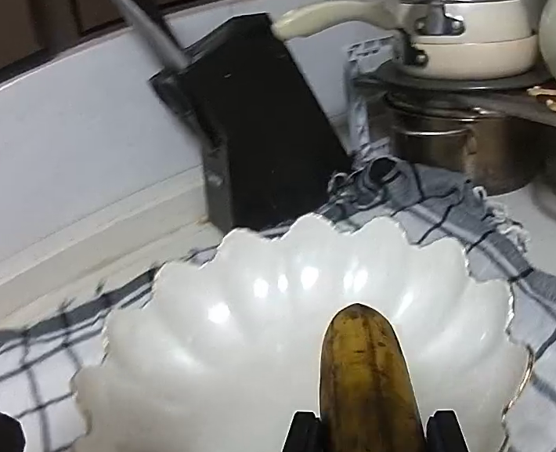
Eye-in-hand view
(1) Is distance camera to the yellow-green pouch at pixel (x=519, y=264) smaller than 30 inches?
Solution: Not found
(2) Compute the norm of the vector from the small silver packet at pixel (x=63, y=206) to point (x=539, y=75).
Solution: No small silver packet in this image
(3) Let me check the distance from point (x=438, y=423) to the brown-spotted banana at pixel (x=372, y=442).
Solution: Roughly 0.7 inches
